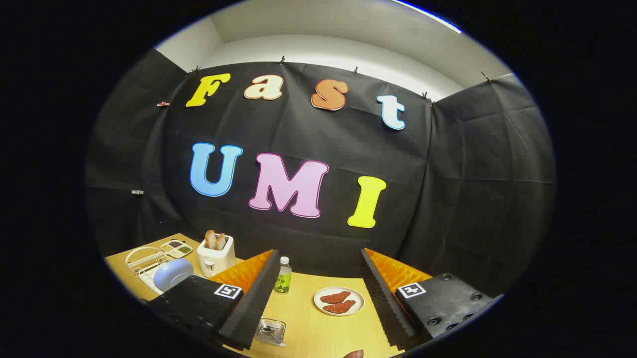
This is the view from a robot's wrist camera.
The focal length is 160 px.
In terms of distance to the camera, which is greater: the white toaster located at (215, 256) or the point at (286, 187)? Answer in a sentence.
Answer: Of the white toaster located at (215, 256) and the point at (286, 187), the more distant from the viewpoint is the point at (286, 187).
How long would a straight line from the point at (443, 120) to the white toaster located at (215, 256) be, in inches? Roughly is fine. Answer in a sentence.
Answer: The 3D distance between the point at (443, 120) and the white toaster located at (215, 256) comes to 54 inches.
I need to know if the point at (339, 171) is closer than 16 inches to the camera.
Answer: nope
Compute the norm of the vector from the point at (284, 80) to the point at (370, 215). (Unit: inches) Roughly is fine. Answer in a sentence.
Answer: The Euclidean distance from the point at (284, 80) to the point at (370, 215) measures 37 inches.
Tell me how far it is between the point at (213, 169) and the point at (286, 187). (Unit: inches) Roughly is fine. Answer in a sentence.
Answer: Measured in 3D, the distance from the point at (213, 169) to the point at (286, 187) is 16 inches.
